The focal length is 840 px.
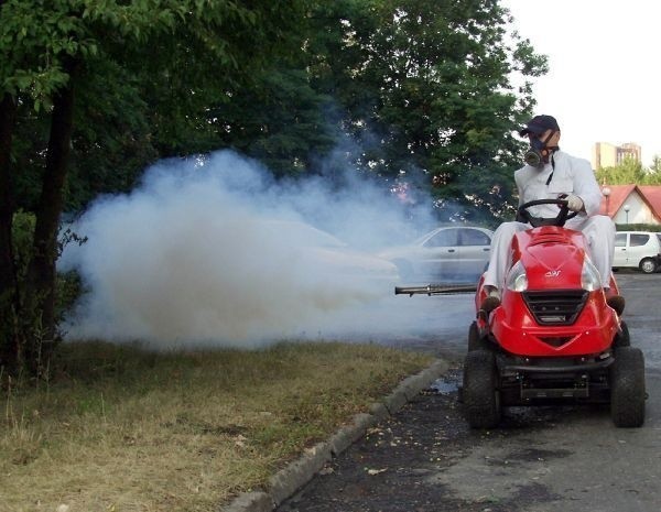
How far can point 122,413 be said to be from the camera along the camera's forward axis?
6.24 meters

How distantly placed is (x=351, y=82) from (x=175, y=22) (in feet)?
79.5

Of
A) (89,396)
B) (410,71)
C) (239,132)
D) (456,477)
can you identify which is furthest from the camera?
(410,71)

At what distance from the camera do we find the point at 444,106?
29.1 m

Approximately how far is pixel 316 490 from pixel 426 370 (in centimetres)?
383

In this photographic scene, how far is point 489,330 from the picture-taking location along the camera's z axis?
6.59m

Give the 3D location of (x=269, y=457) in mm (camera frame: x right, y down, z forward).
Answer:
(-390, 1285, 5359)

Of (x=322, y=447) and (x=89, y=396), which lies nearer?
(x=322, y=447)

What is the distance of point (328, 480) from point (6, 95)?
3.86 meters

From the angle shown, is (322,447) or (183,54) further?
(183,54)

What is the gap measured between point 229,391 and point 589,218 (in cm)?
331

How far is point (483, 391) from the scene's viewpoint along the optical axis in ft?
20.7

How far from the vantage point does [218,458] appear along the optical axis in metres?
5.20

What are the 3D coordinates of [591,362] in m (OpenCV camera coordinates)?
(1.91, 0.78, 6.16)

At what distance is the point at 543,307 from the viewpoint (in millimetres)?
6156

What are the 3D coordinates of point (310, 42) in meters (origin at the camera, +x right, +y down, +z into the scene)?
(-0.22, -2.29, 9.02)

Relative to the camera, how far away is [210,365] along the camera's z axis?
8.50 m

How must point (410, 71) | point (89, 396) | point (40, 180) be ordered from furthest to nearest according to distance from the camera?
point (410, 71) → point (40, 180) → point (89, 396)

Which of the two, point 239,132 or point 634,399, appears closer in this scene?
point 634,399

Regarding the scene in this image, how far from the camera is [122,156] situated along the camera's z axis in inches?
688

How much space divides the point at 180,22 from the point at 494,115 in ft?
77.9

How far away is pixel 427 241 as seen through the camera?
62.3 ft

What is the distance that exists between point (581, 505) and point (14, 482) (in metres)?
3.18
